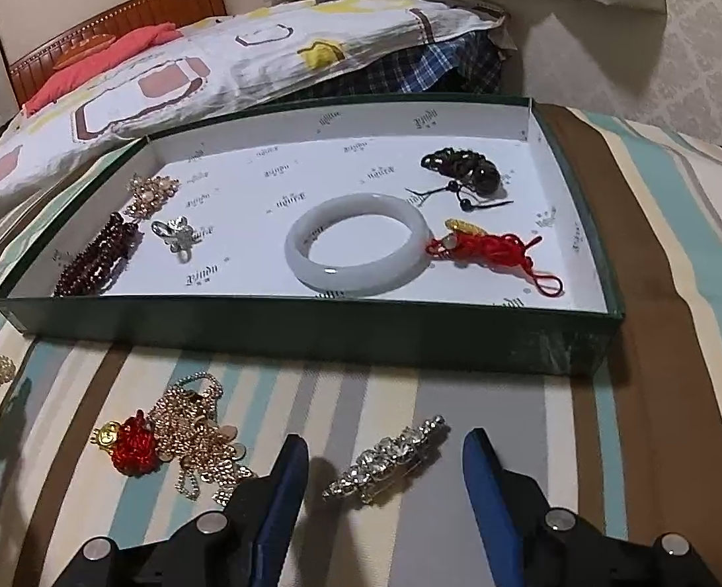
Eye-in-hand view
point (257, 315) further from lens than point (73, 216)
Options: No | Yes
No

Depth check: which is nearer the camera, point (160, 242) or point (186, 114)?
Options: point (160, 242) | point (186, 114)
point (160, 242)

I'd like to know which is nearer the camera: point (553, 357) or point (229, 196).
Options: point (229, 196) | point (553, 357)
point (553, 357)

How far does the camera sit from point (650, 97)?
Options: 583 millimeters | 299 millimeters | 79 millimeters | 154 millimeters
583 millimeters

